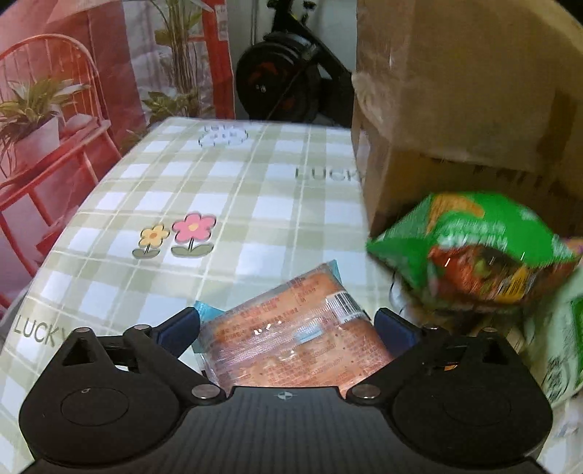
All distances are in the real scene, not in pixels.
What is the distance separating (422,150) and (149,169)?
309 mm

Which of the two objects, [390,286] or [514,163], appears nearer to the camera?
[514,163]

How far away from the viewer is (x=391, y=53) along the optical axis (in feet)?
0.43

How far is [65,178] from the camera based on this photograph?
0.54 metres

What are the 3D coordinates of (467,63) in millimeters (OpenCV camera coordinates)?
(95, -97, 97)

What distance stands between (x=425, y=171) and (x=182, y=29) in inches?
34.10

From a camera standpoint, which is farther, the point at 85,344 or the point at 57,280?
the point at 57,280

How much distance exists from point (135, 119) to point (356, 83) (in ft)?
2.33

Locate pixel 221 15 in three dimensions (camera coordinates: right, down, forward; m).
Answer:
(-0.233, -0.786, 0.660)

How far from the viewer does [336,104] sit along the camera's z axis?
3.263 feet

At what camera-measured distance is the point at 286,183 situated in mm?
278

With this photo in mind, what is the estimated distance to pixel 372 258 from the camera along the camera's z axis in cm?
21.3

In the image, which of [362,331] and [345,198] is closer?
[362,331]

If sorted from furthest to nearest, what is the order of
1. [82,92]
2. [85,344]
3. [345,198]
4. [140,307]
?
[82,92] > [345,198] > [140,307] > [85,344]

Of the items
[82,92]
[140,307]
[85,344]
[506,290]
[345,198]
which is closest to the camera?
[85,344]

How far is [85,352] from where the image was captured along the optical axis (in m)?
0.07

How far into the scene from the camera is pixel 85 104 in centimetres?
49.5

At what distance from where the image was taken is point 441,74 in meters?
0.11

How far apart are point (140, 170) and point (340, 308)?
1.024ft

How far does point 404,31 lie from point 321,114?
1.09 m

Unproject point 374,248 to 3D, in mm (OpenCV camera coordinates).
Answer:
(65, 2, 201)

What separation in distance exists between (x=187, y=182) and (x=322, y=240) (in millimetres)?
165

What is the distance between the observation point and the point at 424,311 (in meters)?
0.18
